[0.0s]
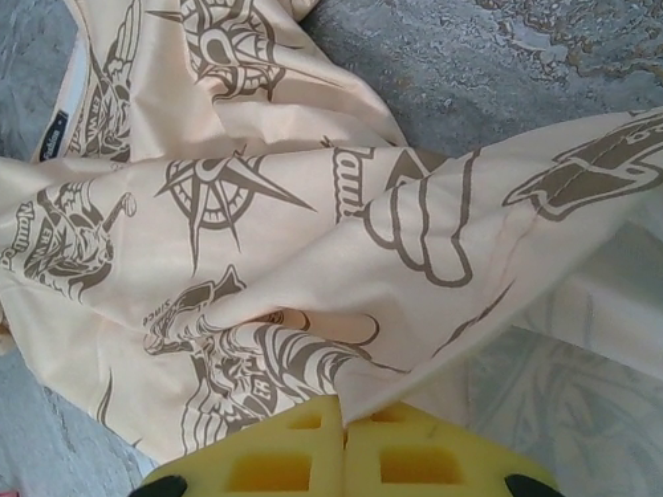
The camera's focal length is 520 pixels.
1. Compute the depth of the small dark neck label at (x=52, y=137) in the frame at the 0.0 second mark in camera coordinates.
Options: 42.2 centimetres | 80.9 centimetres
42.2 centimetres
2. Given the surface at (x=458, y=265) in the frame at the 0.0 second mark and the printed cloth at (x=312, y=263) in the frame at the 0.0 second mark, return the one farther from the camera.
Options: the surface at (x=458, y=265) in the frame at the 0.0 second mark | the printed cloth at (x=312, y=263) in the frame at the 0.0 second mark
the printed cloth at (x=312, y=263) in the frame at the 0.0 second mark
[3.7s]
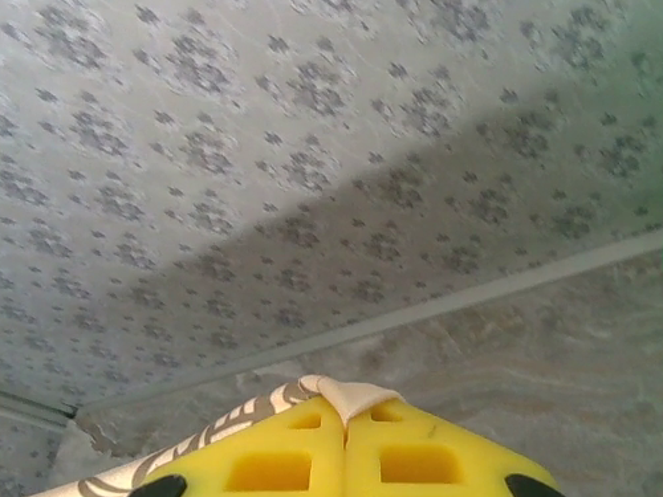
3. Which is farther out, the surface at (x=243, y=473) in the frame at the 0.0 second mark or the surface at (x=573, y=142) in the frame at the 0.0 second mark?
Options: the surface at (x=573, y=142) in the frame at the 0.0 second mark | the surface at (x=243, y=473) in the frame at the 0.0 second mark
the surface at (x=573, y=142) in the frame at the 0.0 second mark
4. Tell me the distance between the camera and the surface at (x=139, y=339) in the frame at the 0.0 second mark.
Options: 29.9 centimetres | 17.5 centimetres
29.9 centimetres
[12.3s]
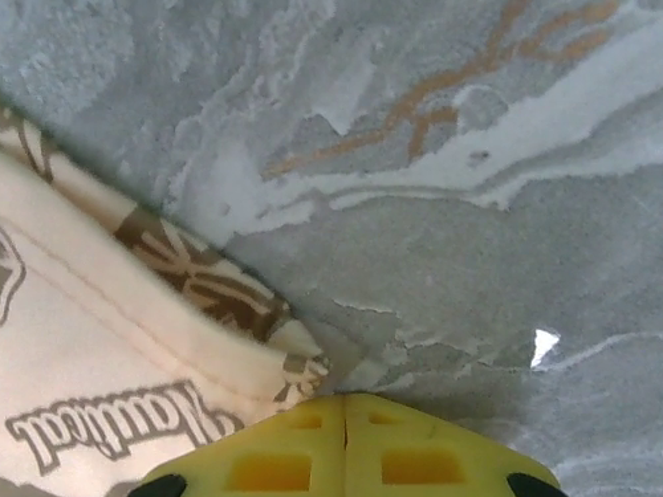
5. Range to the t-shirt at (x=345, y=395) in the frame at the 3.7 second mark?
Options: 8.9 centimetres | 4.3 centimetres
8.9 centimetres
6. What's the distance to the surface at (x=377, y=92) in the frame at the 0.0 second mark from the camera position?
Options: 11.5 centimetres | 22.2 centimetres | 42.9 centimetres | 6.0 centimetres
22.2 centimetres
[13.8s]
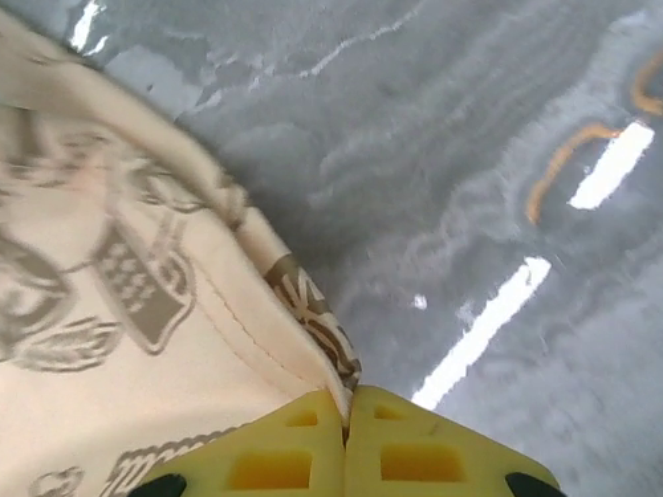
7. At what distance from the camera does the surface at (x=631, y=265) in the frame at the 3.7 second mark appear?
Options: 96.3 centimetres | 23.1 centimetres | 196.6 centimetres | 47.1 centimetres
47.1 centimetres
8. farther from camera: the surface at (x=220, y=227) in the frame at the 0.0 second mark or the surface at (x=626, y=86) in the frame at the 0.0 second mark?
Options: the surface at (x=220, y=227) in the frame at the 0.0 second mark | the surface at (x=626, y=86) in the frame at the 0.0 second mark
the surface at (x=220, y=227) in the frame at the 0.0 second mark
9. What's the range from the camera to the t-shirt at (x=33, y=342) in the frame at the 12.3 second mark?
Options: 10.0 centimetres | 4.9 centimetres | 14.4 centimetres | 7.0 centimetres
10.0 centimetres
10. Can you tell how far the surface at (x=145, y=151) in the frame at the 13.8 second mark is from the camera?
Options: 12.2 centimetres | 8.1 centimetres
12.2 centimetres
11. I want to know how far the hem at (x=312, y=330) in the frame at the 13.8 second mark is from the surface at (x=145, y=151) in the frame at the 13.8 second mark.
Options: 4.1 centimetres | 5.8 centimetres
5.8 centimetres
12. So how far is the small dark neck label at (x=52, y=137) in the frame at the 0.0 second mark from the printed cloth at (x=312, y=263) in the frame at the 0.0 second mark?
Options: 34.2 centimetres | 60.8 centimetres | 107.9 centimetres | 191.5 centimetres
34.2 centimetres
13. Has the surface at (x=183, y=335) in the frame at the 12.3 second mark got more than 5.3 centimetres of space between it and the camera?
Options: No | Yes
Yes
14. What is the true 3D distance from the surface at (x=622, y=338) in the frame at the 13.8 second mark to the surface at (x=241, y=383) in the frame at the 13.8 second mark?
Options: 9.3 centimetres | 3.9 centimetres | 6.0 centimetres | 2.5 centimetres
9.3 centimetres
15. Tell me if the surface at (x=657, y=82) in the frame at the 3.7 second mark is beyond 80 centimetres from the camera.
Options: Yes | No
No
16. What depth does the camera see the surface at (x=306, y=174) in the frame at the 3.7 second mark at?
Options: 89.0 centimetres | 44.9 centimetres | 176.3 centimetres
44.9 centimetres
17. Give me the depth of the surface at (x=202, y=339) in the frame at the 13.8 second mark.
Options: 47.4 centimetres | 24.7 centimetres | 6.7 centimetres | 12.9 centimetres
12.9 centimetres
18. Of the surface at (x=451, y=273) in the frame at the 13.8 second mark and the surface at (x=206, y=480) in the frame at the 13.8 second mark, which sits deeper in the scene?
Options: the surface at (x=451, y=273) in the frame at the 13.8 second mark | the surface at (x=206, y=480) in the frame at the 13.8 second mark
the surface at (x=451, y=273) in the frame at the 13.8 second mark
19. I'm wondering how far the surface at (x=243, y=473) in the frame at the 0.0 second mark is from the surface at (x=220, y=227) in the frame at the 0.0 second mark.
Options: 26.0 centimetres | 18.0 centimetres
18.0 centimetres
